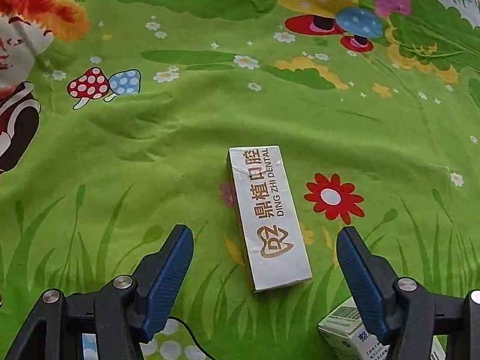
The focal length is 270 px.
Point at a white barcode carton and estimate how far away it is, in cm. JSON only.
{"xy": [358, 349], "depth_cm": 8.8}
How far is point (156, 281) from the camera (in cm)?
7.6
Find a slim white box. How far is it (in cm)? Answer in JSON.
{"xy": [273, 243], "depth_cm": 12.9}
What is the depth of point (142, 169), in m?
0.150
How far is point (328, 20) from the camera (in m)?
0.246
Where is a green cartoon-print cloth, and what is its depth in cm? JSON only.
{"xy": [143, 29], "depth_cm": 19.7}
